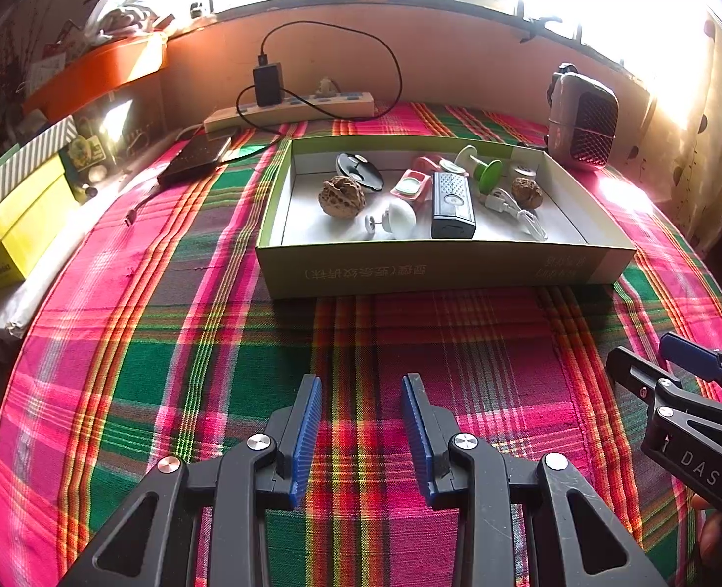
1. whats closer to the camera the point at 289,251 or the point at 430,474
the point at 430,474
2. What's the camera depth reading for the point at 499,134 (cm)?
37.5 cm
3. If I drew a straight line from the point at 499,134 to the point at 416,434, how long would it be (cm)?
44.5 cm
